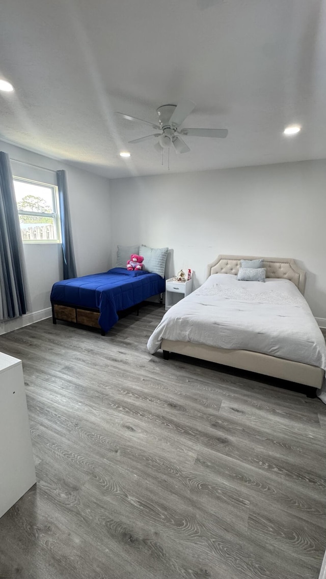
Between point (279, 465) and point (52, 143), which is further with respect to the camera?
point (52, 143)

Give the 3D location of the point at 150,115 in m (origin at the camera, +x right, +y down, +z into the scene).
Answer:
(-0.12, -1.67, 2.22)

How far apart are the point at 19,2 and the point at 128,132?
1499 mm

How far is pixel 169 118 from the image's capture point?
209cm

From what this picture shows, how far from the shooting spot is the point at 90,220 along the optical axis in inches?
180

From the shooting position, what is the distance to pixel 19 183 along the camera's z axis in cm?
337

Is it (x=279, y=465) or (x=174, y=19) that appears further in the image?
(x=279, y=465)

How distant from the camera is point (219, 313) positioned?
2447 mm

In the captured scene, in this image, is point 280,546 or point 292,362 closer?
point 280,546

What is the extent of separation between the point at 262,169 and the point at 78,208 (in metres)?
3.25

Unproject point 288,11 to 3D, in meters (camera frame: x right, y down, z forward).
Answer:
(0.63, -1.40, 1.17)

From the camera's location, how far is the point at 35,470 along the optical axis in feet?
4.60

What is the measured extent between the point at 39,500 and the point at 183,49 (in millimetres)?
2707

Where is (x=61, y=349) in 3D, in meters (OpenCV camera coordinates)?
(-1.25, 0.73, 2.85)

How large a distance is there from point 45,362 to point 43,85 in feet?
8.34

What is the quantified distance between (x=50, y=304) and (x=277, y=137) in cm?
401

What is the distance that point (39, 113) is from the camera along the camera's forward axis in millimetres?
2271

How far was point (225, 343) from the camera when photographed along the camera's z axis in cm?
225

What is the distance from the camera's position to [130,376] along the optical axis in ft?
7.64

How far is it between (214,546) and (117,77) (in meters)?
2.84

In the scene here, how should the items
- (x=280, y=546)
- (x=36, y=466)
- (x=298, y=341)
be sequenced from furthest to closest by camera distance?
(x=298, y=341), (x=36, y=466), (x=280, y=546)

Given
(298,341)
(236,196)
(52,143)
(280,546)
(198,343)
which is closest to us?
(280,546)

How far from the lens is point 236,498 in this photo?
126 cm
